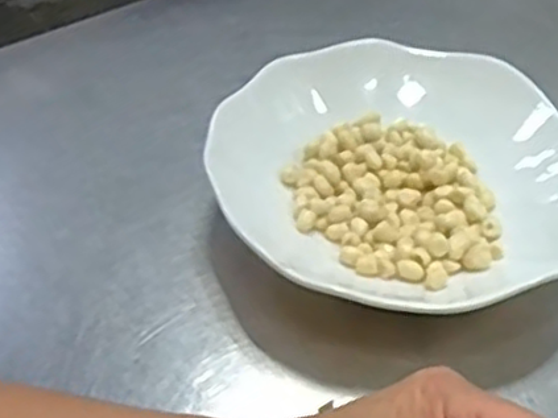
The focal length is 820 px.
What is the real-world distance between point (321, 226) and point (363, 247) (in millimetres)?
31

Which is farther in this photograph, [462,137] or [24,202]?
[24,202]

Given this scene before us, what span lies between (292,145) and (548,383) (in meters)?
0.209

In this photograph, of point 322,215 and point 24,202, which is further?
point 24,202

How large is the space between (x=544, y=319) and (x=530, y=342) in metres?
0.019

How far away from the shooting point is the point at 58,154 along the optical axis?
0.641 metres

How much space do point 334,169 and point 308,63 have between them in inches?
3.26

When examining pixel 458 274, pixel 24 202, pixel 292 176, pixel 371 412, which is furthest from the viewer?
pixel 24 202

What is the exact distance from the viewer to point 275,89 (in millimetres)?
531

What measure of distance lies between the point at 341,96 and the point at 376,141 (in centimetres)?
4.0

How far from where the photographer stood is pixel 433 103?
21.55 inches

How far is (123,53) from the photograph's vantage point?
0.649m

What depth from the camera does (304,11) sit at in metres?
0.679

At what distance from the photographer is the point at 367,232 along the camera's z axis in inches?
18.65

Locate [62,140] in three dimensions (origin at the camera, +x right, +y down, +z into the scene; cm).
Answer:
(-16.8, -5.3, 64.2)

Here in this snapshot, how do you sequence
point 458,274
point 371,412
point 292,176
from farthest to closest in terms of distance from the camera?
1. point 292,176
2. point 458,274
3. point 371,412

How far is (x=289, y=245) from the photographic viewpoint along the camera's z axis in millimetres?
473

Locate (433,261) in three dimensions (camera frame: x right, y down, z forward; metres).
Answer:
(0.085, 0.029, 0.450)

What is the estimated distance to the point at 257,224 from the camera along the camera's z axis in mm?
474

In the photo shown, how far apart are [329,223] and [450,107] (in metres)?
0.130

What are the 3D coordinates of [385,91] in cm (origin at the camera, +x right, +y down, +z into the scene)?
(7.2, -7.9, 54.9)

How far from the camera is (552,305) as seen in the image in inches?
18.37

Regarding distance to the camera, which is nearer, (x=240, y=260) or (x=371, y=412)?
(x=371, y=412)
